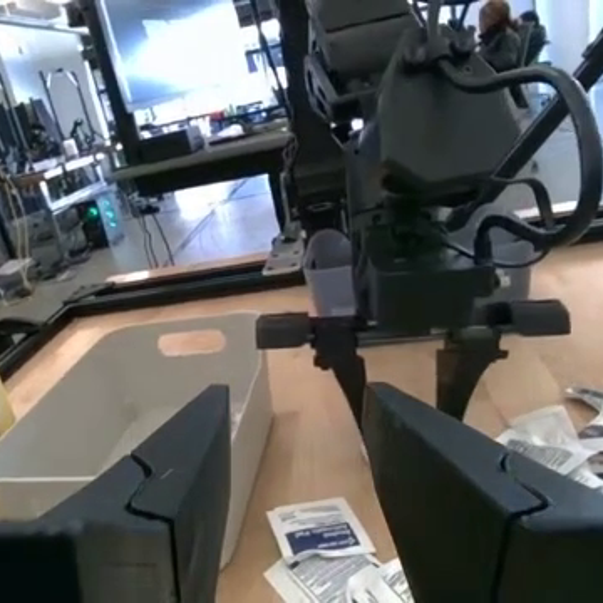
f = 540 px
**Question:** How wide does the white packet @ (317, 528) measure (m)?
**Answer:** Something like 0.048 metres.

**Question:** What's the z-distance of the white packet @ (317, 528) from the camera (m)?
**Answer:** It's roughly 0.300 metres from the lens.

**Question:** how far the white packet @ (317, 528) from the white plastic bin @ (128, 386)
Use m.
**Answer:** Somewhere around 0.221 metres.

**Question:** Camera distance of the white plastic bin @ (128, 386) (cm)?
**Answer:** I'd estimate 46.2 centimetres.

